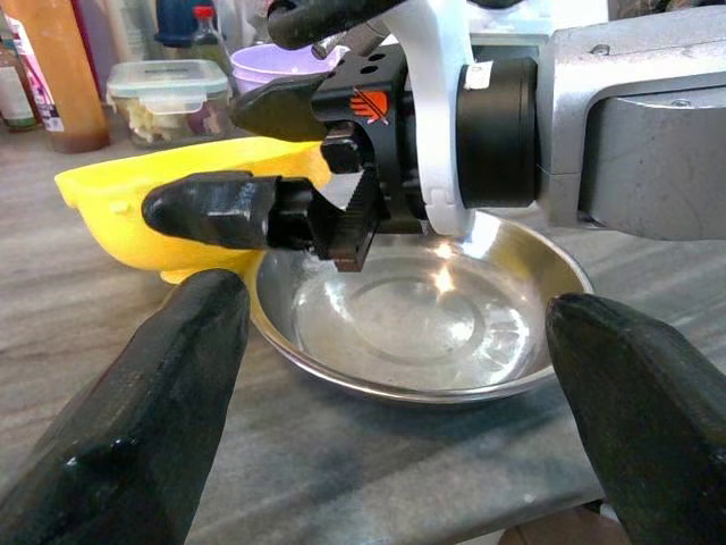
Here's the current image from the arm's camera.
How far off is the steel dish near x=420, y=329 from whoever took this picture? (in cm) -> 22.5 centimeters or so.
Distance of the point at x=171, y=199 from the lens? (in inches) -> I'd say 6.3 inches.
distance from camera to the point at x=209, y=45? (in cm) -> About 58.7 centimeters.
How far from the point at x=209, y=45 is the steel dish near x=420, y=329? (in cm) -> They're about 53.2 centimeters apart.
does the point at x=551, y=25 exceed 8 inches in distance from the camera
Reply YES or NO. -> YES
